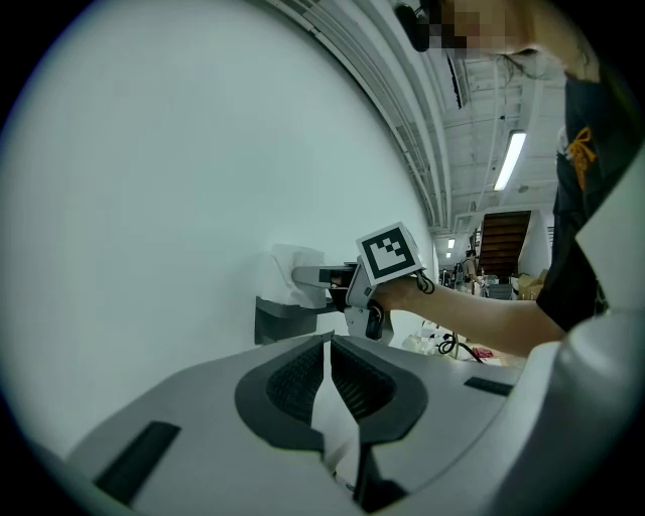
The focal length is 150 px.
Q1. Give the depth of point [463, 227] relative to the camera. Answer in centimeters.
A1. ~332 centimeters.

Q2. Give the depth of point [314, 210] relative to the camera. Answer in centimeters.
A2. ~40 centimeters.

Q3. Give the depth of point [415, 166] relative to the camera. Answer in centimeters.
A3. ~156 centimeters.

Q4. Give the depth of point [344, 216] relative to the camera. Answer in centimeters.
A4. ~51 centimeters.

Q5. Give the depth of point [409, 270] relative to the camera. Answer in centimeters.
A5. ~16 centimeters.

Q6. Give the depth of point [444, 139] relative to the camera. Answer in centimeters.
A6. ~109 centimeters.

